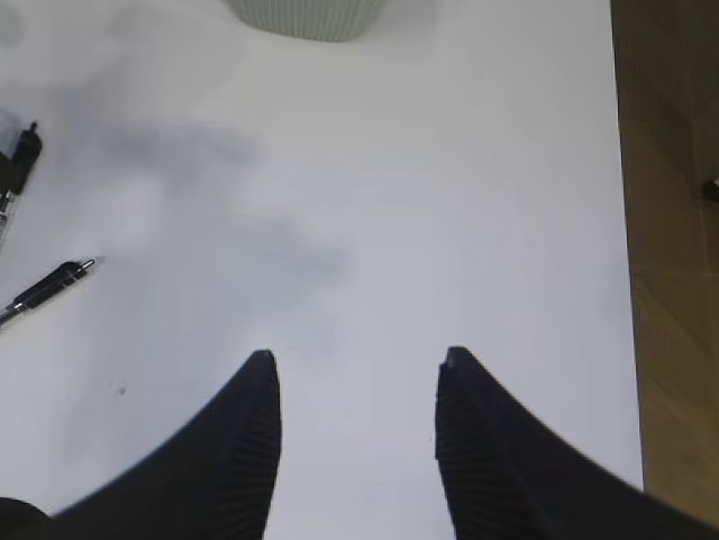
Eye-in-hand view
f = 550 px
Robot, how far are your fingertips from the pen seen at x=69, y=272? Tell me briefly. 0.344m, roughly.
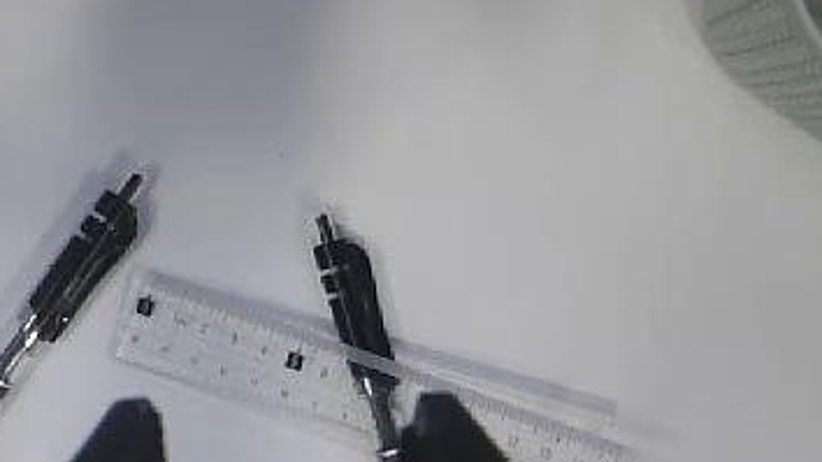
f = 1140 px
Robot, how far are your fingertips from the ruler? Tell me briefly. 0.238m, roughly.
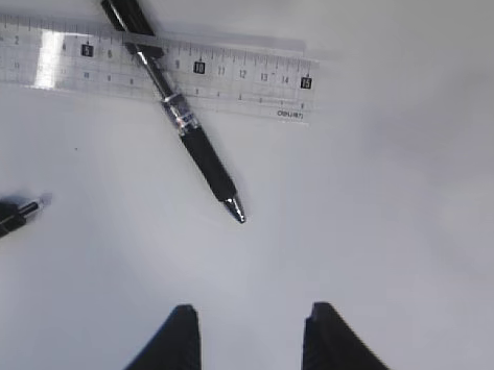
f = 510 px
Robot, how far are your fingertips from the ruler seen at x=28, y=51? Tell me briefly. 0.178m, roughly.
